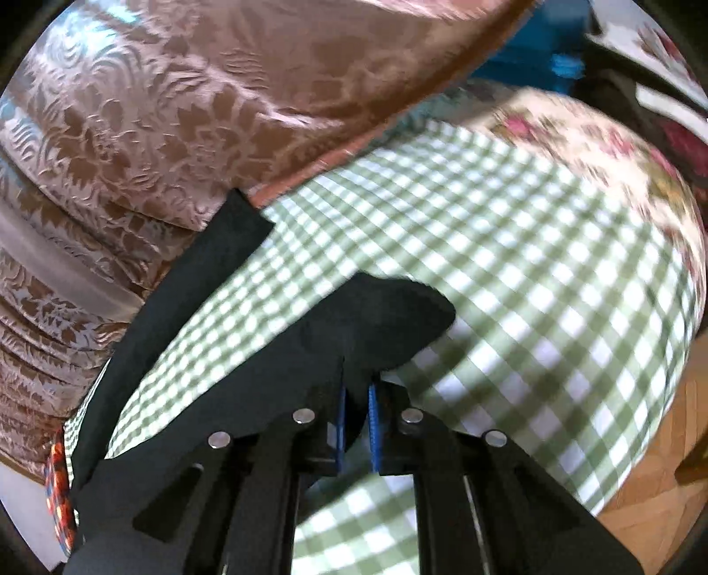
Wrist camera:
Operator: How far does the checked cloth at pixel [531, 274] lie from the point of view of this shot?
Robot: 15 cm
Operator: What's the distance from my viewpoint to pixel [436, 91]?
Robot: 27 cm
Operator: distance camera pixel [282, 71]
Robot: 23 cm
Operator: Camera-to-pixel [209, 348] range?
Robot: 27 cm
